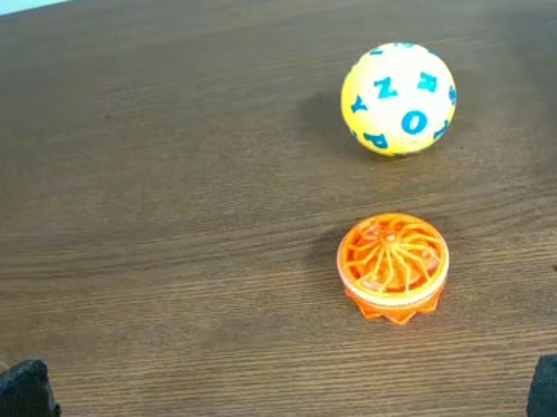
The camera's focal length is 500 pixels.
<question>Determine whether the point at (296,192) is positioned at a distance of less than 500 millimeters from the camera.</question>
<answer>Yes</answer>
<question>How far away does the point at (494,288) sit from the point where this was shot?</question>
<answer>238 millimeters</answer>
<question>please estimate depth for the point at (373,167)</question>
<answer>308 millimeters</answer>
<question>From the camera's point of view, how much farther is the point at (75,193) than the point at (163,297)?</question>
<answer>77 millimeters</answer>
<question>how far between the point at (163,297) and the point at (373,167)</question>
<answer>146 millimeters</answer>
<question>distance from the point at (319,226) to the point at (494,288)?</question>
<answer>99 millimeters</answer>
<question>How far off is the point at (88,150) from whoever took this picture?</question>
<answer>387 millimeters</answer>
